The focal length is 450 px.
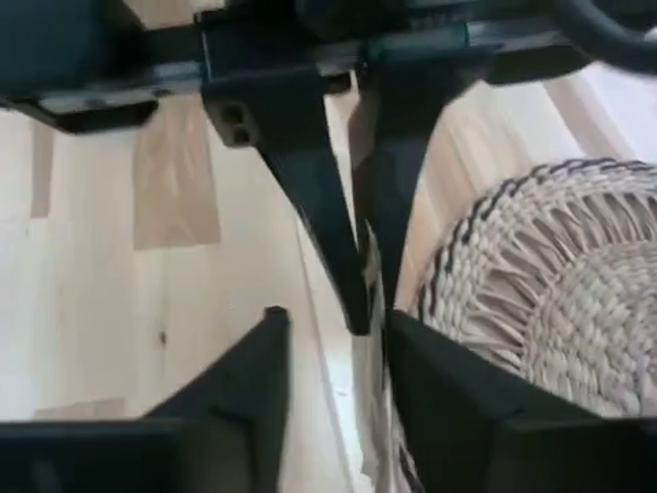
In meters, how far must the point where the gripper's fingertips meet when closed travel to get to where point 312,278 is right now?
0.131

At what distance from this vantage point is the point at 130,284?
218mm

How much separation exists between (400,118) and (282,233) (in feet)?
0.461

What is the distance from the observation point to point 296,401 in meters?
0.208

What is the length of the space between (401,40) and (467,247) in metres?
0.164

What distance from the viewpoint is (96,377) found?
7.65 inches

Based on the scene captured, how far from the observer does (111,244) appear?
226 millimetres

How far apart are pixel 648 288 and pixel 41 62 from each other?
32.0 cm

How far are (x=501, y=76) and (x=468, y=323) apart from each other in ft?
0.419

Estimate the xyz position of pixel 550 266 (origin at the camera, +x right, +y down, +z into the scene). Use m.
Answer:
(0.130, 0.012, 0.271)

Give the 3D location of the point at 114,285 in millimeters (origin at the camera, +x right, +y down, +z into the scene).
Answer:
(-108, 20, 216)

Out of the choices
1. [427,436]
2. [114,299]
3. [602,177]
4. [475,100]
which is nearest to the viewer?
[427,436]

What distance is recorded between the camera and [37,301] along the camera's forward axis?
204 millimetres

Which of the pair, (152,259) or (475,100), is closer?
(152,259)

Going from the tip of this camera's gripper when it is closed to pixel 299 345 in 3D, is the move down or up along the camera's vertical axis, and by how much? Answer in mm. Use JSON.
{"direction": "down", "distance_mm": 30}

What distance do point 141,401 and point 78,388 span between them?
0.029m

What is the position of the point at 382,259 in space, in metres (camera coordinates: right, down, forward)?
(0.015, 0.004, 0.128)

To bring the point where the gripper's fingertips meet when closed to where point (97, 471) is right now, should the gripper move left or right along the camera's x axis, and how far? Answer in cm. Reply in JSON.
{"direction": "left", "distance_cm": 2.1}

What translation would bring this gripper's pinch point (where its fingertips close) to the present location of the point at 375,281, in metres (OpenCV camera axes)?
(0.011, -0.010, 0.016)

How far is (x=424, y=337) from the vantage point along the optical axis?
9.0 cm

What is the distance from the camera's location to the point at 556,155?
32.4 cm

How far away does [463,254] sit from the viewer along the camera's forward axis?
0.860 ft

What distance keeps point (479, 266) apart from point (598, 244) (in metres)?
0.087

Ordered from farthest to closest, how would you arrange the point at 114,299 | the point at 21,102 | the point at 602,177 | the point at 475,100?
1. the point at 475,100
2. the point at 602,177
3. the point at 114,299
4. the point at 21,102

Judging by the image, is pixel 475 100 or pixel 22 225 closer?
pixel 22 225

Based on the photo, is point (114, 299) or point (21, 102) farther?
point (114, 299)

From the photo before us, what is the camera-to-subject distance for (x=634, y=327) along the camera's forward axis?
26.1 centimetres
